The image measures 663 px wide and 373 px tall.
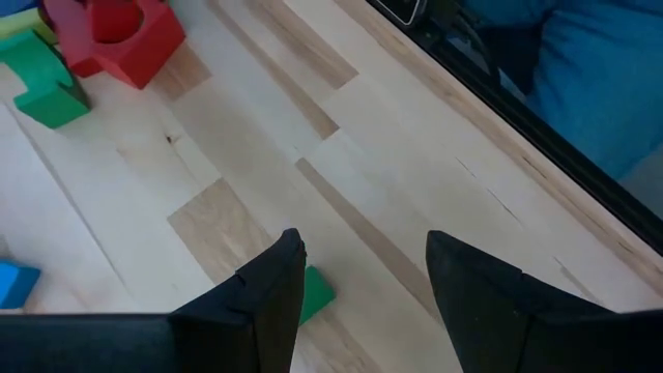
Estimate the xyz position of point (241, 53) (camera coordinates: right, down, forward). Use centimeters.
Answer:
(-7.4, -10.9, 26.7)

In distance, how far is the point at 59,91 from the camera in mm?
225

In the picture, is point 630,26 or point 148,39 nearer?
point 148,39

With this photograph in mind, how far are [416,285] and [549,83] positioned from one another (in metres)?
0.50

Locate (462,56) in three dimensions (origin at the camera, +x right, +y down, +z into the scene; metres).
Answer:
(0.102, -0.106, 0.266)

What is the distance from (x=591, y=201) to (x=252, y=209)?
0.772ft

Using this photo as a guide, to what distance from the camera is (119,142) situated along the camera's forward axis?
9.49 inches

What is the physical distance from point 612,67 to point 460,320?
0.61 meters

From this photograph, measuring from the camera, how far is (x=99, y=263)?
0.703 ft

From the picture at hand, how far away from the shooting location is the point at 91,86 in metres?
0.26

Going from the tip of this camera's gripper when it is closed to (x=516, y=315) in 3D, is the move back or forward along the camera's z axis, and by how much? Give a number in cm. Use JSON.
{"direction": "back", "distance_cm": 4.8}

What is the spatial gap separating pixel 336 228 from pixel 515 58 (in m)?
0.60

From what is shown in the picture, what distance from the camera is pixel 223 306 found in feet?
0.20

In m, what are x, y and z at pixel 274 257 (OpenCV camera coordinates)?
(-0.015, 0.017, 0.084)

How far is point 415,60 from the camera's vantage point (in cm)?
26.7

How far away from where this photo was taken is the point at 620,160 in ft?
1.62

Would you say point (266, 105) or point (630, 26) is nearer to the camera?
point (266, 105)

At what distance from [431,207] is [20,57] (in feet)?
0.99

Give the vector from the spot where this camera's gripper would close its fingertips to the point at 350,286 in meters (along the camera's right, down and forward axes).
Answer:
(0.000, 0.042, 0.103)

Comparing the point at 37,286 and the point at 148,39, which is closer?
the point at 37,286

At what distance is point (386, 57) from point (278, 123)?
0.10m

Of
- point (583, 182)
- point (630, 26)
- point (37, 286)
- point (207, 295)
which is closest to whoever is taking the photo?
point (207, 295)

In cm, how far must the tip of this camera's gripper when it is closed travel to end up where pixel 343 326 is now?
11.5

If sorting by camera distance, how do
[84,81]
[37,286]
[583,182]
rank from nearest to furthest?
[37,286]
[583,182]
[84,81]

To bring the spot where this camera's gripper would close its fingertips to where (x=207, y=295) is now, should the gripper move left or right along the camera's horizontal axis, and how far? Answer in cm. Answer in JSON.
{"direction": "left", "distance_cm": 3.5}

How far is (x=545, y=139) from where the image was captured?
24.6 centimetres

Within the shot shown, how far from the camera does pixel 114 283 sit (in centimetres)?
21.1
